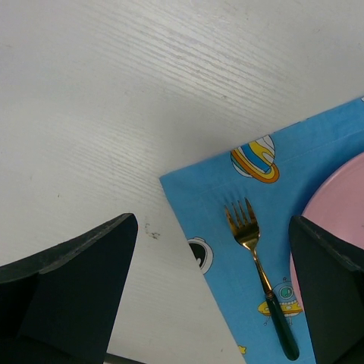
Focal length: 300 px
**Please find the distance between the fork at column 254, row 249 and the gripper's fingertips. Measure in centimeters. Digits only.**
12.8

